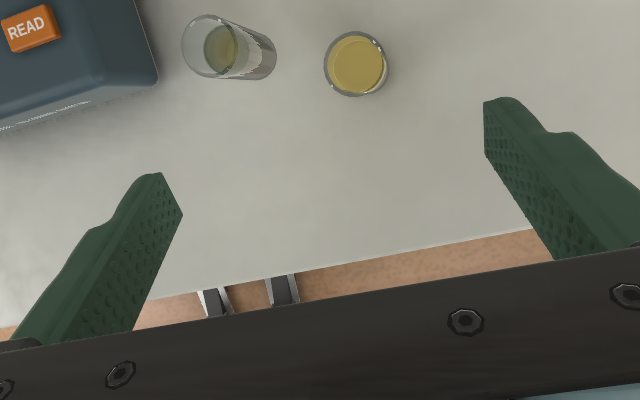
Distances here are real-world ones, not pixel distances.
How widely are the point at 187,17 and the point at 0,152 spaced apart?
0.203m

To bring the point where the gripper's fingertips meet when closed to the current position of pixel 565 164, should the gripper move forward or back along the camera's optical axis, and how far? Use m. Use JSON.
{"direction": "back", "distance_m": 0.051}

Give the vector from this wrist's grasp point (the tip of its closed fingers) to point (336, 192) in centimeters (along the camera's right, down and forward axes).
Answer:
(1.2, 0.8, 16.9)

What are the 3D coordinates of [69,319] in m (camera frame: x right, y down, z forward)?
(-0.057, 0.027, 0.099)

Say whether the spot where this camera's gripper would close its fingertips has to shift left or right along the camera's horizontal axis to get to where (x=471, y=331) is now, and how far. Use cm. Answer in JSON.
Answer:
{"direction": "right", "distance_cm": 1.9}

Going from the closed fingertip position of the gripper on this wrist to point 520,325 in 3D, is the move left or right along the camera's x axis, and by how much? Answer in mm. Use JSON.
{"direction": "right", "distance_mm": 25}

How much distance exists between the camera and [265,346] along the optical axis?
62mm

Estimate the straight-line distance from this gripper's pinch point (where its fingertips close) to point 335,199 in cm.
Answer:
17.1

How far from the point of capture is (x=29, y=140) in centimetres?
35.5

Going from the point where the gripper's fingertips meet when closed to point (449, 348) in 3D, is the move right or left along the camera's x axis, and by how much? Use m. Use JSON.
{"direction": "right", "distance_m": 0.016}

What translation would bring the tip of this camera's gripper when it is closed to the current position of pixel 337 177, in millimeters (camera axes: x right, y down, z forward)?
(13, -3, 166)

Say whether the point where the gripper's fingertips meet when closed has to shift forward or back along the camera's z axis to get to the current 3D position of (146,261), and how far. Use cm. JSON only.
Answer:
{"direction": "back", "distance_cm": 2.0}

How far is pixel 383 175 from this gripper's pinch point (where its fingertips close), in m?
0.166

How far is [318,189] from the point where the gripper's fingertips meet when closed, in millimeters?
171

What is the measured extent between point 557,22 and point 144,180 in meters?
0.261

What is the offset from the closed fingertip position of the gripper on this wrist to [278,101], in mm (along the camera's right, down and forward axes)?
(-30, -58, 159)

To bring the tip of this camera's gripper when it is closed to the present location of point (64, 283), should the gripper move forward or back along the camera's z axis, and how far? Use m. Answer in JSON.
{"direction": "back", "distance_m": 0.043}

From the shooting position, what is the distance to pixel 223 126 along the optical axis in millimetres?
323

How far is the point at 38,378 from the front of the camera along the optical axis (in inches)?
2.67

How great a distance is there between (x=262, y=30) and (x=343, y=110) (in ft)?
0.258
